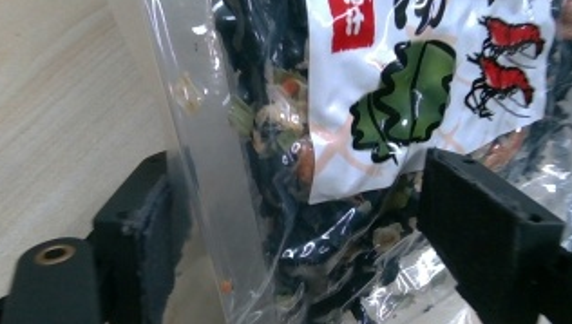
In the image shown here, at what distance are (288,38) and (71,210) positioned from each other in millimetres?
85

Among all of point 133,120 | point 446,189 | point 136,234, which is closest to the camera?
point 136,234

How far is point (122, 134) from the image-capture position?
0.135 m

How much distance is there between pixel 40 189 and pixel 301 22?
3.66 inches

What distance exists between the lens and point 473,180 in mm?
82

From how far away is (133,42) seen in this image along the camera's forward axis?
0.521ft

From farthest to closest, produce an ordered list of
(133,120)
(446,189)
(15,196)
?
(133,120)
(15,196)
(446,189)

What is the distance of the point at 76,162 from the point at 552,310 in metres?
0.127

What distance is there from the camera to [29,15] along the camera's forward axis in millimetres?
147

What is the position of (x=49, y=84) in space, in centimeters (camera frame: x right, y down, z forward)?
(-8.4, -2.8, 13.5)

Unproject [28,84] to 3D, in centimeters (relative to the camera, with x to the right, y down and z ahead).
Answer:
(-9.0, -2.7, 13.2)

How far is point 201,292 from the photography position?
4.61 inches

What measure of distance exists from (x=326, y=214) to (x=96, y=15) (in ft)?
0.437

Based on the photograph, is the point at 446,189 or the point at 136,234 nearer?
the point at 136,234

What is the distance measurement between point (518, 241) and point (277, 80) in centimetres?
5.2

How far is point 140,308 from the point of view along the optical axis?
0.222 feet

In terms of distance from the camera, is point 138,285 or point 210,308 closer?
point 138,285

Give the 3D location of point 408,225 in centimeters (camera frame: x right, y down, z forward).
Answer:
(3.1, 1.6, 10.2)

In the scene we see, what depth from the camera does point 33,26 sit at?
0.145 metres

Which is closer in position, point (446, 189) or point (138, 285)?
point (138, 285)

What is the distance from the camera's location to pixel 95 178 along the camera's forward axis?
12.3cm

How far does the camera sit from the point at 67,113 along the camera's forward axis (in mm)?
132

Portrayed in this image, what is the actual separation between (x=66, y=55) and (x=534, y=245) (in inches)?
6.14
